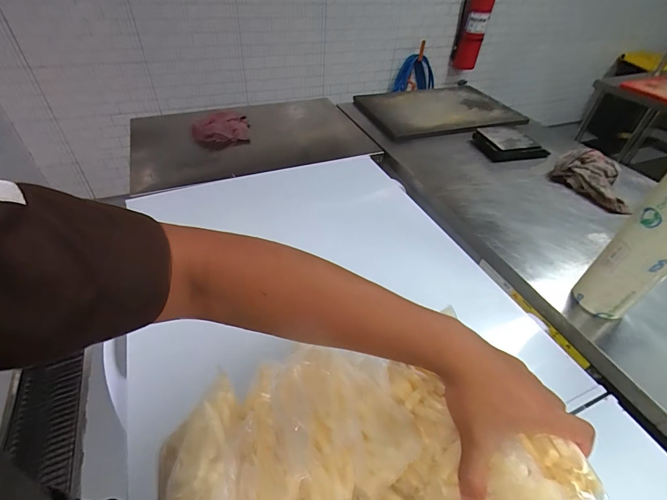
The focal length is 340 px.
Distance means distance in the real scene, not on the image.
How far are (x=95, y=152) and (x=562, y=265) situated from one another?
98.1cm

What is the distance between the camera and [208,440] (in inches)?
11.46

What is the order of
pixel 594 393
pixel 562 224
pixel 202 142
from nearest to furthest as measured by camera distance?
pixel 594 393 < pixel 562 224 < pixel 202 142

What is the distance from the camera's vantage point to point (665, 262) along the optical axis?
546 millimetres

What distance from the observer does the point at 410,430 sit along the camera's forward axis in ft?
0.989

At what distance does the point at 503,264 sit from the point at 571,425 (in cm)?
52.9

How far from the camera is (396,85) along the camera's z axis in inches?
89.96

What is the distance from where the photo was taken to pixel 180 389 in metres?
0.582

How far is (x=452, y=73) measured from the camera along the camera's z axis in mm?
2460

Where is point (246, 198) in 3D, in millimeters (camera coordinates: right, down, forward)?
(-250, -147, 978)

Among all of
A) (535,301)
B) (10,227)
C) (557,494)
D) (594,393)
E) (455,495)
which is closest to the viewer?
(10,227)

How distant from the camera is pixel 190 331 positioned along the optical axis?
580mm

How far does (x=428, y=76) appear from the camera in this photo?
2.374 metres

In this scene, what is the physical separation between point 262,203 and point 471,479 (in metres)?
0.855

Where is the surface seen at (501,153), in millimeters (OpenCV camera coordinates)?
(539, -309, 1088)

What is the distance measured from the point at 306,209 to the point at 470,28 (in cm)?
194.6

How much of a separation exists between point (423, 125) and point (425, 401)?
1266 millimetres

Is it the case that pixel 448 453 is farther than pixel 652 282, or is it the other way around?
pixel 652 282

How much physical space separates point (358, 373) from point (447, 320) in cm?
11.6

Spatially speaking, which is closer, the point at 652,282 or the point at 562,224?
the point at 652,282

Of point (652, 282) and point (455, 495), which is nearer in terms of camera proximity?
point (455, 495)

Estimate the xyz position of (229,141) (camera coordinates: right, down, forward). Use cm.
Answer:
(-36.2, -37.7, 118.2)

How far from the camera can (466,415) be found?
274 millimetres
